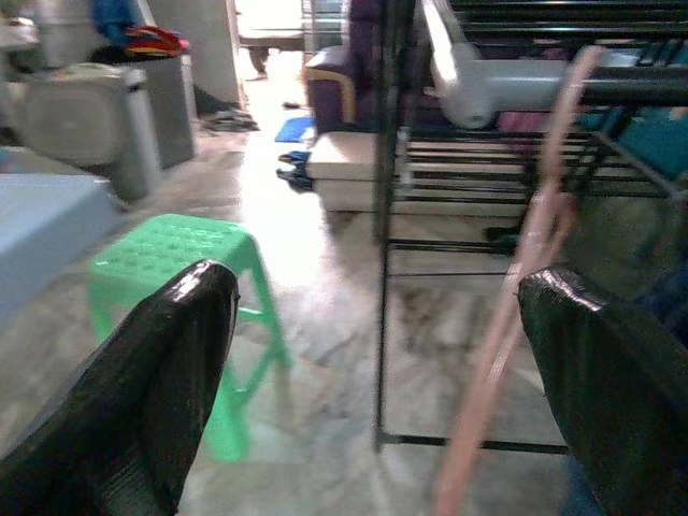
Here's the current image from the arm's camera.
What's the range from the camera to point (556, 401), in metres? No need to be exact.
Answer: The depth is 0.09m.
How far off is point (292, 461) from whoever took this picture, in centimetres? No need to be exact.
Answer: I'd estimate 92cm.
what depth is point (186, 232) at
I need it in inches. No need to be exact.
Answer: I'd estimate 36in.
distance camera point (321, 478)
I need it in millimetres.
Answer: Depth: 886mm.
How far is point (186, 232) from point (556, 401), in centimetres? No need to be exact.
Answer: The distance is about 90cm.
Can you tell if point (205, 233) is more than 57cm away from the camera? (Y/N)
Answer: Y
